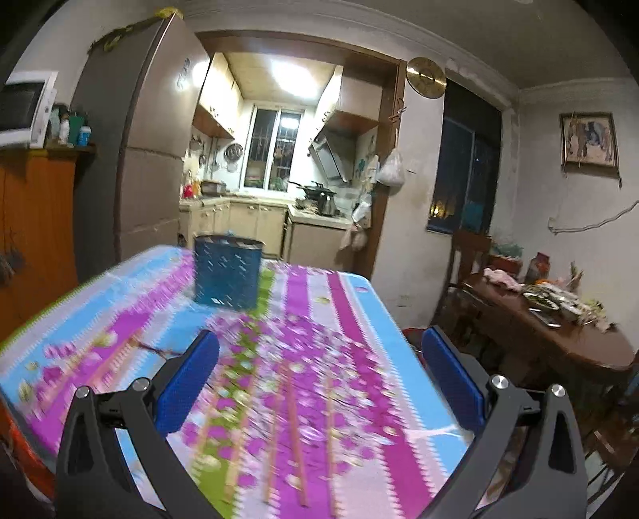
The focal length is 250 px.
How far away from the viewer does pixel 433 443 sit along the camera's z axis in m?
0.236

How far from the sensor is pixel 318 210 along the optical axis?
226.9 cm

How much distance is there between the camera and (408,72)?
1.314 metres

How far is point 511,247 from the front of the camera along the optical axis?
162.2cm

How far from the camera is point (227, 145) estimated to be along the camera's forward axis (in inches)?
125.47

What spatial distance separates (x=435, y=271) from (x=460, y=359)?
77.55 inches

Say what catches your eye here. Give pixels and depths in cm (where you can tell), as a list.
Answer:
- chair (471, 256): 178.6 cm
- dark wooden table (578, 343)
- holder (228, 272): 46.7 cm
- cloth (320, 288): 70.3 cm

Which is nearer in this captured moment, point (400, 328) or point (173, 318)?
point (173, 318)

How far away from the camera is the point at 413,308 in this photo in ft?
6.276

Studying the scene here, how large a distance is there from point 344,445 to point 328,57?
6.994ft

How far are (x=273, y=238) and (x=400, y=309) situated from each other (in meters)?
2.044

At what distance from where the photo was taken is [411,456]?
21.8 centimetres

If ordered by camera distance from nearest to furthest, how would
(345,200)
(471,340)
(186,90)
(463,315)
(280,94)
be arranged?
1. (186,90)
2. (463,315)
3. (471,340)
4. (345,200)
5. (280,94)

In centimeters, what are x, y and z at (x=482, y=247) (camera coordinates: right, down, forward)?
(136.9, -14.0, 175.3)

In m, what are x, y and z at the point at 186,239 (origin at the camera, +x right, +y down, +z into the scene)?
(-1.071, -0.195, 1.737)

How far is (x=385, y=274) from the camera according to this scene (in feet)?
5.771

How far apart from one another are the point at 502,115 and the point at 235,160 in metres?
3.546

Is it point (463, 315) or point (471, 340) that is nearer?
point (463, 315)
